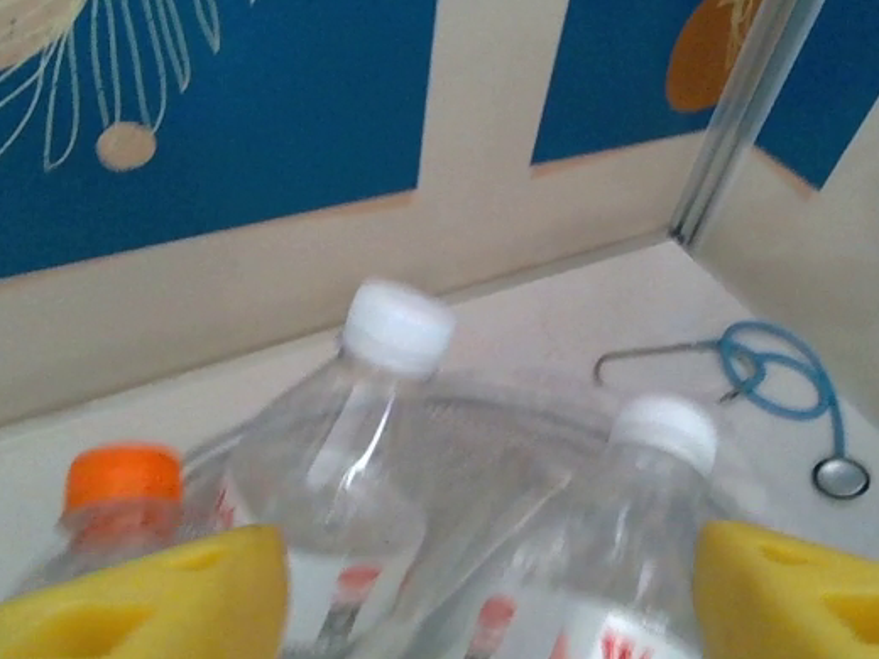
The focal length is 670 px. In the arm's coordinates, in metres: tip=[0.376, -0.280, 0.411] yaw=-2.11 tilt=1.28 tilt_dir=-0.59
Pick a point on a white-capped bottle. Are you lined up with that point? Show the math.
White-capped bottle: pixel (310, 470)
Where the gripper would land if lowered straight down: below the image
Offset right in the image ≈ -0.039 m
Offset up in the image ≈ 0.070 m
Image right, in the arm's axes = (cos(yaw), sin(yaw)) = (cos(-2.11), sin(-2.11)) = (-0.513, -0.858)
Image up, in the arm's axes = (-sin(yaw), cos(yaw)) = (0.858, -0.513)
Move = offset right × image right + offset up × image up = -0.039 × (-0.513, -0.858) + 0.070 × (0.858, -0.513) = (0.080, -0.002) m
Goal = tip + move = (0.376, -0.280) + (0.080, -0.002) = (0.456, -0.282) m
Length of the move = √(0.080² + (-0.002)²) = 0.080 m
Lined up (within 0.02 m)? 0.080 ≥ 0.02, so no
